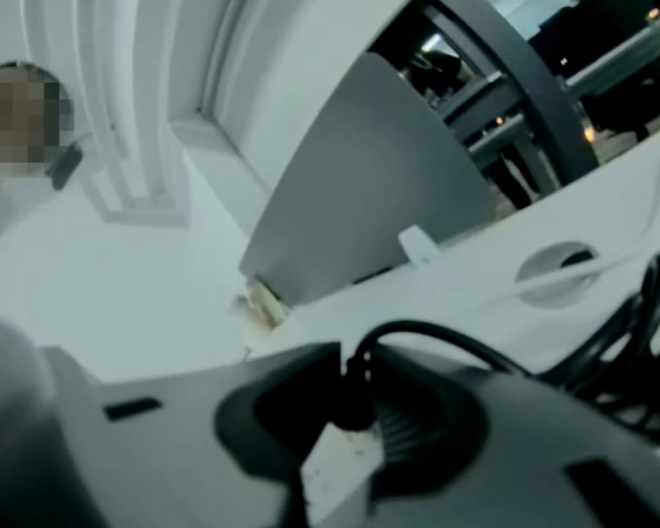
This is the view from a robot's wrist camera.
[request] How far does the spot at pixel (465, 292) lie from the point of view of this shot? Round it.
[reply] 0.17 meters
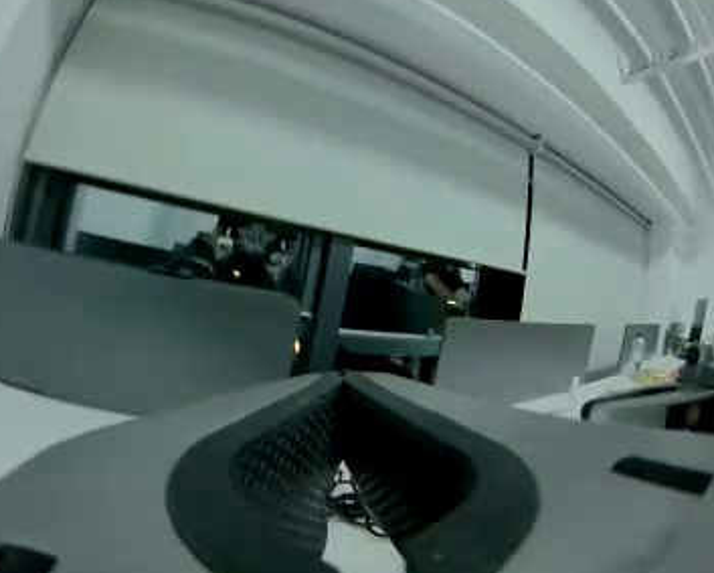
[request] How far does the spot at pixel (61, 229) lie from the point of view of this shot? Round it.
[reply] 0.67 meters
